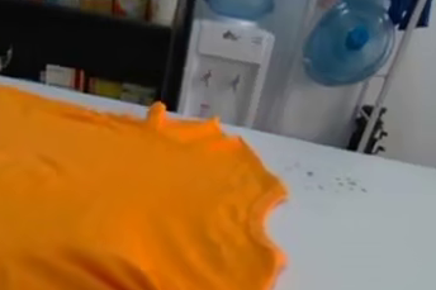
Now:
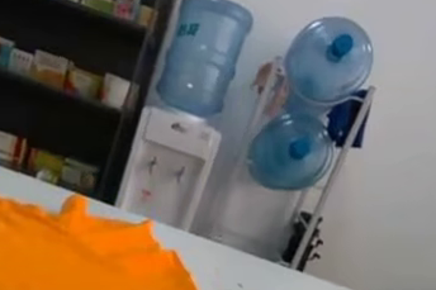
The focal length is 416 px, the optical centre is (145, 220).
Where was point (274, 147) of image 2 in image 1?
[331, 41]
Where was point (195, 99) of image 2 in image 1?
[244, 2]
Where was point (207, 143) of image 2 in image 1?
[260, 47]
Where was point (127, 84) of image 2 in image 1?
out of view
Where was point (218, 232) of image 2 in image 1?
[279, 132]
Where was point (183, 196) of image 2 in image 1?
[240, 105]
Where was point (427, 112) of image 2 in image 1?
out of view
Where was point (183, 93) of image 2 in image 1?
out of view
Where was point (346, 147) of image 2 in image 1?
[410, 28]
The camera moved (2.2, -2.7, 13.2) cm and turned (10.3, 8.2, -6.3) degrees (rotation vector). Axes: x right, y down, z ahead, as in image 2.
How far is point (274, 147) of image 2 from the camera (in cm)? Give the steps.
Match in image 1: (331, 41)
Lens distortion: small
With the camera's turn undone = (331, 41) rotated by (-10.3, -8.2, 6.3) degrees = (268, 147)
Parallax in x = 268 - 274 = -6 px, too small to triangulate
Estimated depth: about 143.0 cm
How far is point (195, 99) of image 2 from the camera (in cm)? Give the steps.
Match in image 1: (244, 2)
Lens distortion: small
With the camera's turn undone = (244, 2) rotated by (-10.3, -8.2, 6.3) degrees = (195, 102)
Parallax in y = 102 - 99 = 3 px, too small to triangulate
Estimated depth: about 150.9 cm
